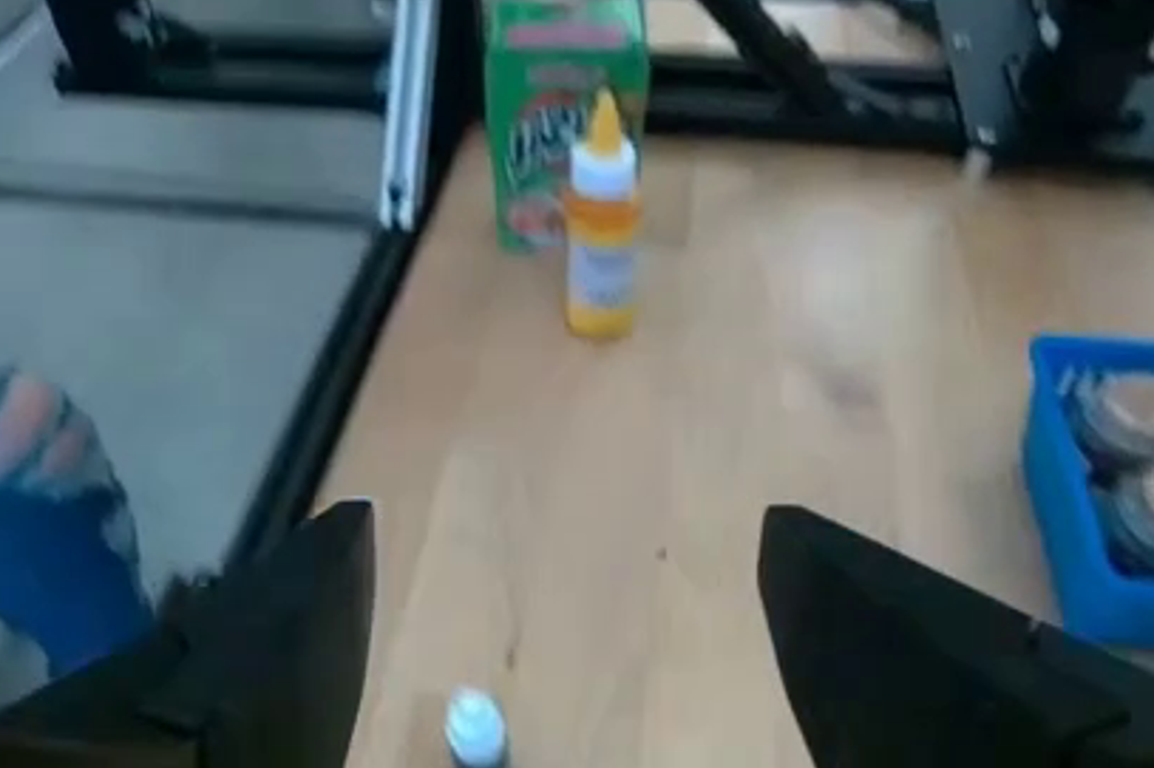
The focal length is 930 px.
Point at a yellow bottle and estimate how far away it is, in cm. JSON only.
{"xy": [605, 179], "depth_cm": 38.7}
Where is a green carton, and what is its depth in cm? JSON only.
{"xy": [562, 38], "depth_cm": 40.6}
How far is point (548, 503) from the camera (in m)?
0.39
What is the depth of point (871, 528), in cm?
36.9
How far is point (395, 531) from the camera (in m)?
0.38
